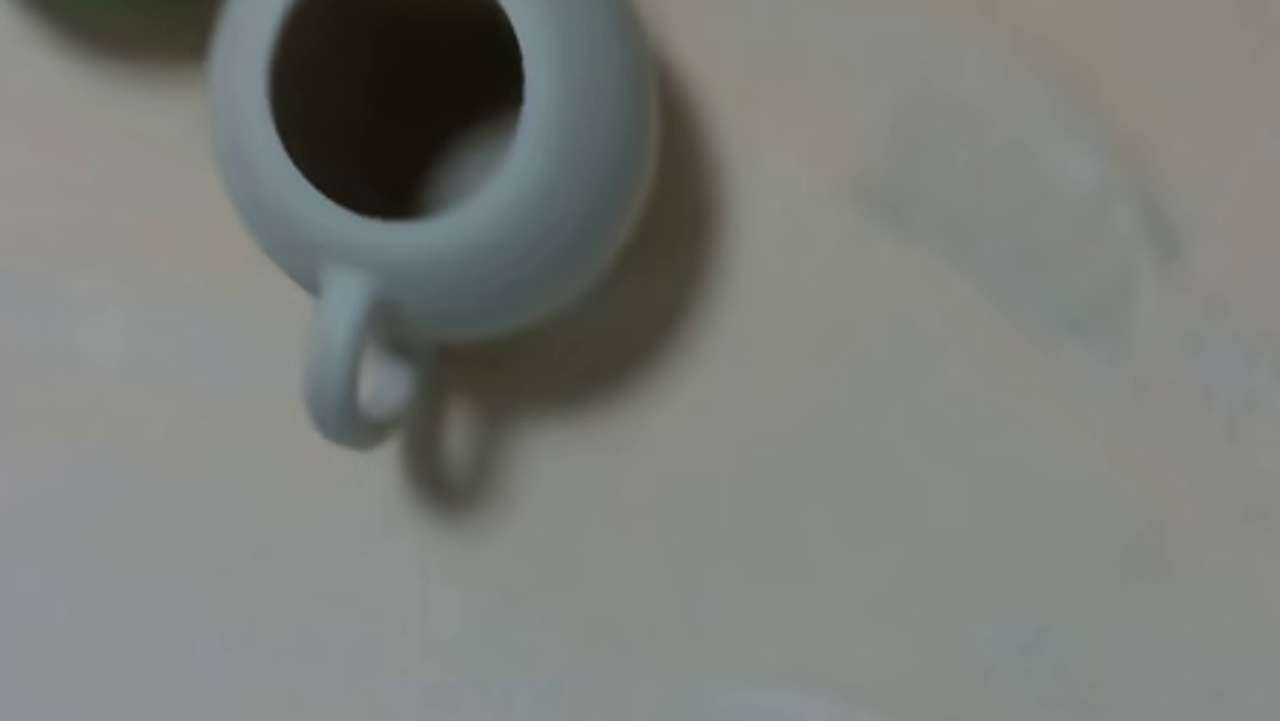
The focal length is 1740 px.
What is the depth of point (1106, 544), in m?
0.373
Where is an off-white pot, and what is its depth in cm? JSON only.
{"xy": [354, 41], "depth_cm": 34.7}
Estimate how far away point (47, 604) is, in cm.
39.5
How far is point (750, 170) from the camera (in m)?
0.373
